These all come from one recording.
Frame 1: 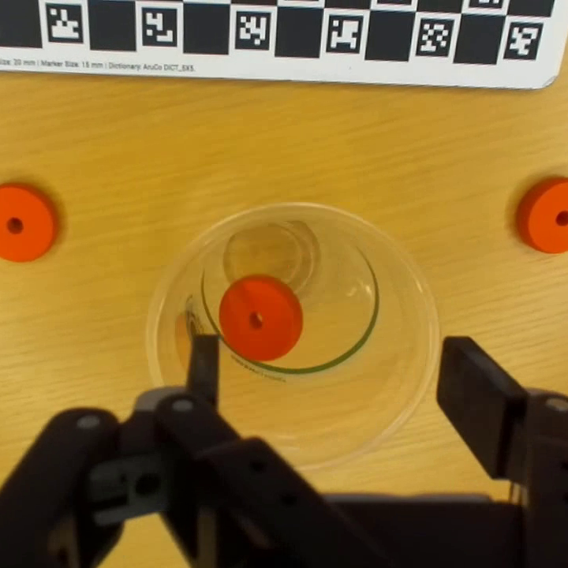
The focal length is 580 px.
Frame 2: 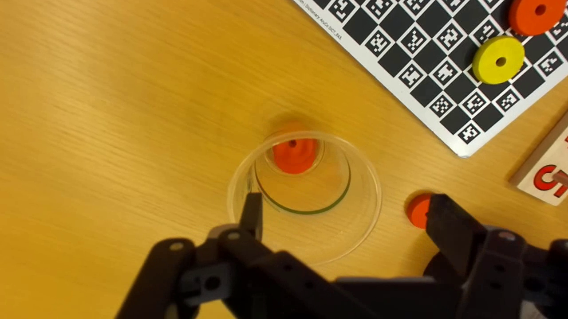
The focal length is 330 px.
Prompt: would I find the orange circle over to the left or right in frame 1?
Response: left

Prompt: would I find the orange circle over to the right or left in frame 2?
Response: right

